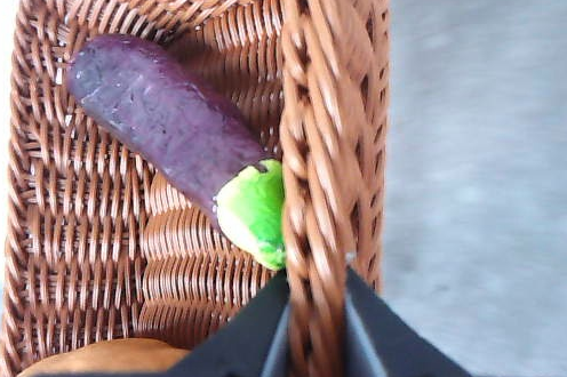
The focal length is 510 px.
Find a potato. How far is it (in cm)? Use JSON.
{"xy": [109, 357], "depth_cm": 21.7}
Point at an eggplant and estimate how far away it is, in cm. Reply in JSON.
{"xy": [166, 123], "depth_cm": 19.9}
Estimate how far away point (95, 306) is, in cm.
24.5
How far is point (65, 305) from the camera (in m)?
0.238
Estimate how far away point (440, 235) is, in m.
0.320
